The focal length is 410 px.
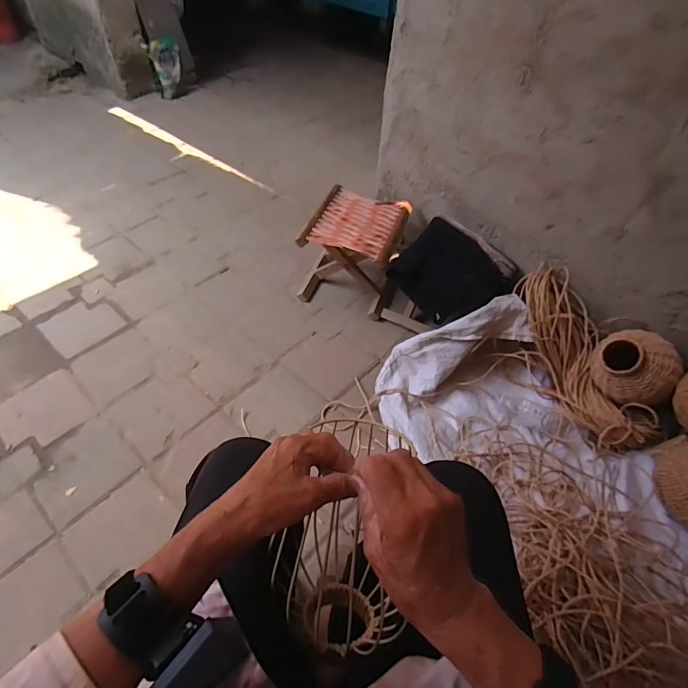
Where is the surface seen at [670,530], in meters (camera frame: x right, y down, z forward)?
(0.736, 0.421, 0.933)

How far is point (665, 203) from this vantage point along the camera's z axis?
3.007ft

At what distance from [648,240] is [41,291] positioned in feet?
5.61

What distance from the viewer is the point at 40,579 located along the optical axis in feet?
2.62

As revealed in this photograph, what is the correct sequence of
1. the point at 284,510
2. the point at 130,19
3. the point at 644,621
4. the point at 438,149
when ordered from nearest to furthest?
the point at 284,510 → the point at 644,621 → the point at 438,149 → the point at 130,19

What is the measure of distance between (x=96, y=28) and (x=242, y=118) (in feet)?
2.75

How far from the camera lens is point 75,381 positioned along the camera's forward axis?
3.607 feet

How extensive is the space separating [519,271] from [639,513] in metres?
0.69

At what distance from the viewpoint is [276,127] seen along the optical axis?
7.016ft

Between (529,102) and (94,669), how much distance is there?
121.1 cm

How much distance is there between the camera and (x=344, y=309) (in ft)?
4.32

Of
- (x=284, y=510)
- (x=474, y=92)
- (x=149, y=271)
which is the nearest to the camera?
(x=284, y=510)

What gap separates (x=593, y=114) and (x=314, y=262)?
2.832 ft

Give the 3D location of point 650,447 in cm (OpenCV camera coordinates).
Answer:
(75.4, 25.4, 101.9)

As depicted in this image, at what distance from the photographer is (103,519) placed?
34.35 inches

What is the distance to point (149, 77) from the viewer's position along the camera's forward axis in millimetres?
2301

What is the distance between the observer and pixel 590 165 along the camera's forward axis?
3.170 ft

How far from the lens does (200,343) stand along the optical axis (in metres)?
1.20

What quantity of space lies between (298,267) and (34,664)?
126.0 cm

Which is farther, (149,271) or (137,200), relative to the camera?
(137,200)

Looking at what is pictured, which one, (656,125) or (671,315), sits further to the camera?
(671,315)

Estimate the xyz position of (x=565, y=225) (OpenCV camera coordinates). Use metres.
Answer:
(0.585, -0.312, 1.090)

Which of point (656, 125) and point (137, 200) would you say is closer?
point (656, 125)
